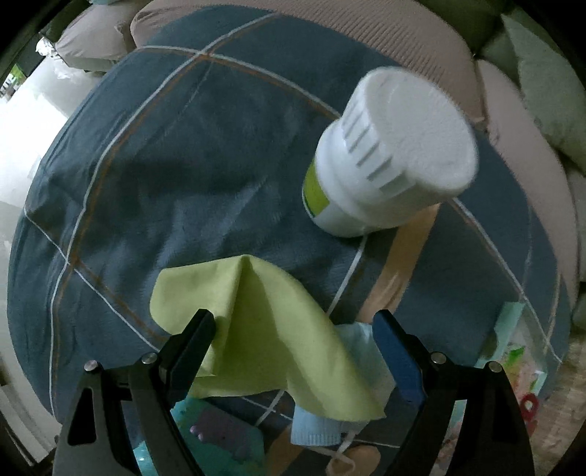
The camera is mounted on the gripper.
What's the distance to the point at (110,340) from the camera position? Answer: ~10.9 cm
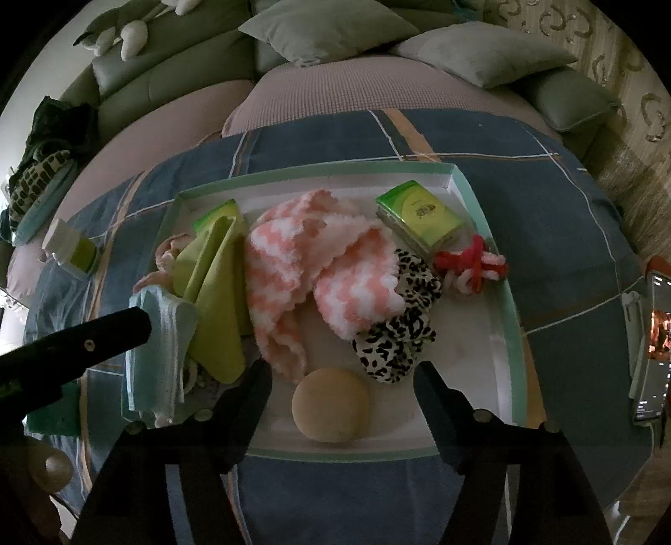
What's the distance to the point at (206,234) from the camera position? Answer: ~17.7 cm
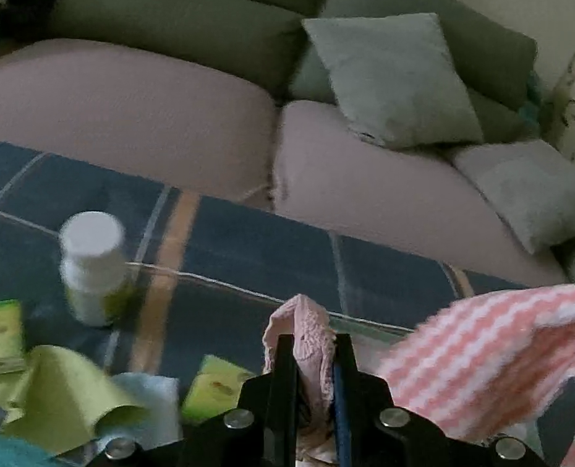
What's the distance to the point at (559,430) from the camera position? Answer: ~36.1 cm
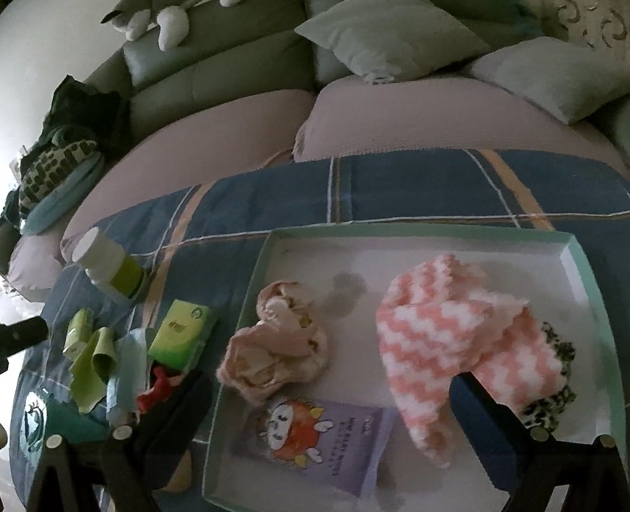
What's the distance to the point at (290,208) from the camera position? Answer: ~32.0 cm
